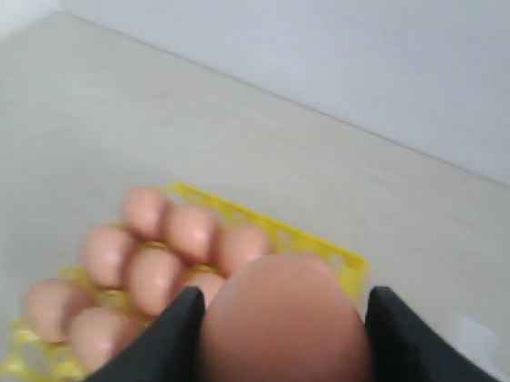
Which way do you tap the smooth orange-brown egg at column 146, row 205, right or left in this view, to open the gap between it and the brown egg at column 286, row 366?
left

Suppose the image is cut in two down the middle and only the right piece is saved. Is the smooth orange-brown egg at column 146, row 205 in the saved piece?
no

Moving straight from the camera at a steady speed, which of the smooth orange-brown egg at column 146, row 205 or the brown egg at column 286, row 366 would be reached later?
the smooth orange-brown egg

